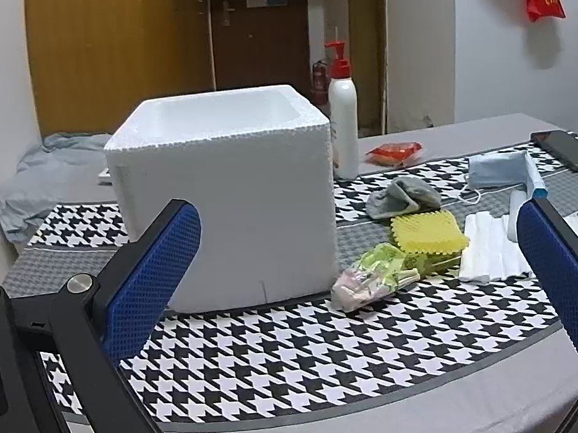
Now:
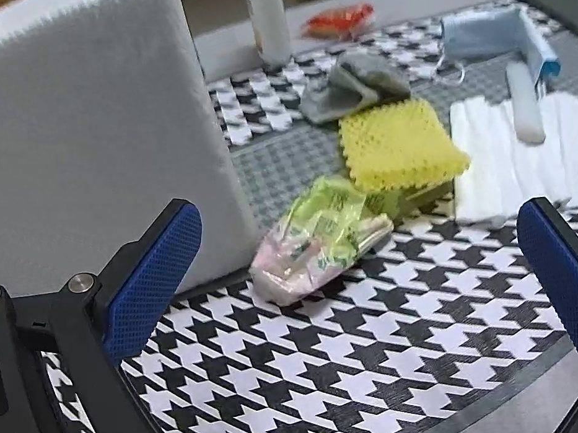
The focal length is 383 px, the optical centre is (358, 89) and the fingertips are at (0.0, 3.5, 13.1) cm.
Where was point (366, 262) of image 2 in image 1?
[400, 295]
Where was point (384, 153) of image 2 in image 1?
[420, 235]
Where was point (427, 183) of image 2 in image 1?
[444, 251]
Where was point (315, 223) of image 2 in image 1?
[375, 266]
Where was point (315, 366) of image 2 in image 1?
[364, 343]
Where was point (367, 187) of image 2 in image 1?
[407, 250]
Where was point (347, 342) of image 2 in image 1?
[384, 333]
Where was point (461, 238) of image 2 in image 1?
[460, 288]
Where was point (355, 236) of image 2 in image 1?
[397, 275]
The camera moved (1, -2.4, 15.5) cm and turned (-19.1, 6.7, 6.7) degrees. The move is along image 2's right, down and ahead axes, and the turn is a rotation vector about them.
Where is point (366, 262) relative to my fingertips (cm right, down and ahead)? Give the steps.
Same point in image 1: (400, 295)
Lens distortion: too large to triangulate
Estimated depth ≈ 19.3 cm
Right of the camera ≈ 0.5 cm
Down from the camera ≈ 9.4 cm
Offset = (right, down, depth) - fingertips = (0.5, 9.4, 19.3) - (0.0, 3.5, 13.1) = (0.5, 5.9, 6.2) cm
Is that point where the fingertips would close? no
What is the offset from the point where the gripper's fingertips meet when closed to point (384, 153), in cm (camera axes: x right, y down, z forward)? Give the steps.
Same point in image 1: (420, 235)
Lens distortion: too large to triangulate
Estimated depth ≈ 22.5 cm
Right of the camera = (x - centre x) * depth / focal length = (384 - 358) * 22.5 / 383 = 1.5 cm
Down from the camera = (y - centre y) * depth / focal length = (153 - 89) * 22.5 / 383 = 3.8 cm
Offset = (right, down, depth) - fingertips = (1.5, 3.8, 22.5) - (0.0, 3.5, 13.1) = (1.5, 0.3, 9.4) cm
Is that point where the fingertips would close? no
